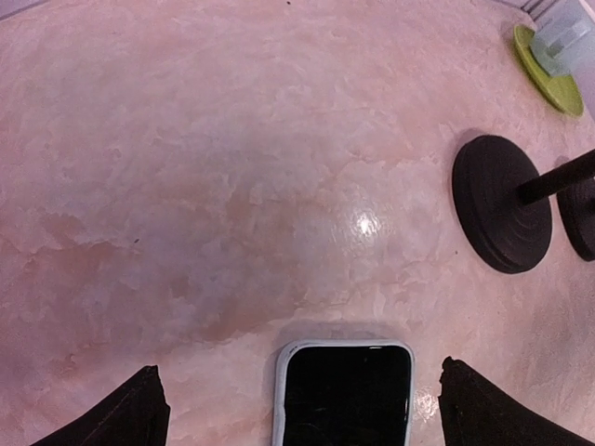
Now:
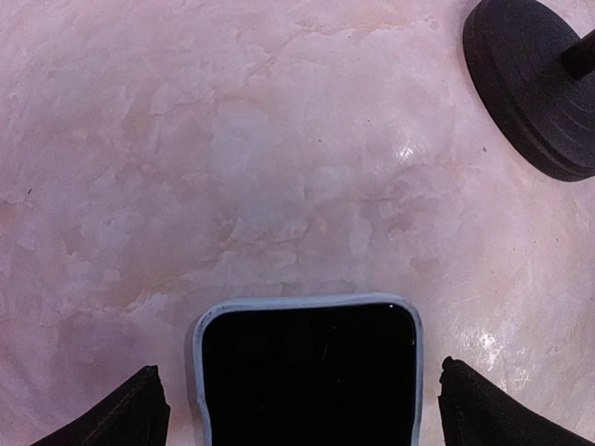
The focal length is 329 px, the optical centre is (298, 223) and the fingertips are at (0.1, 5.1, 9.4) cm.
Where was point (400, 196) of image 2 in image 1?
[403, 281]
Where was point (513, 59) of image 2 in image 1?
[484, 190]
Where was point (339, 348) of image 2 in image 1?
[368, 372]
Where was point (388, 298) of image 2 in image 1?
[395, 343]
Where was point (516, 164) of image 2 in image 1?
[475, 262]
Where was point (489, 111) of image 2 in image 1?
[462, 225]
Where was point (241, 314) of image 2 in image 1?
[312, 348]
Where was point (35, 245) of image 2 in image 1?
[140, 286]
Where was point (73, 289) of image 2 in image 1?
[177, 325]
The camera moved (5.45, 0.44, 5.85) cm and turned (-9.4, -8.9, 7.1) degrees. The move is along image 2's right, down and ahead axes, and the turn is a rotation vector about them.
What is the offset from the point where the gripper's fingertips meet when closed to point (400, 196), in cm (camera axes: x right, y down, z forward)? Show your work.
Match in image 1: (403, 281)
Lens distortion: too large to triangulate
Depth ≈ 11.8 cm
Right of the camera = (x − centre x) × depth / focal length = (400 − 298) × 11.8 / 329 = 3.7 cm
Down from the camera = (y − centre y) × depth / focal length = (196 − 223) × 11.8 / 329 = -1.0 cm
Offset = (right, down, depth) − fingertips = (3.7, -1.0, 11.8) − (0.1, 5.1, 9.4) = (3.6, -6.1, 2.4) cm
Would the fingertips close on that exact spot? no
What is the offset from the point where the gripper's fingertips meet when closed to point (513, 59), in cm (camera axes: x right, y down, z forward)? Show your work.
Match in image 1: (484, 190)
Lens distortion: too large to triangulate
Depth ≈ 11.6 cm
Right of the camera ≈ 10.0 cm
Down from the camera ≈ -7.6 cm
Offset = (right, down, depth) − fingertips = (10.0, -7.6, 11.6) − (0.1, 5.1, 9.4) = (9.9, -12.7, 2.2) cm
Would the fingertips close on that exact spot? no
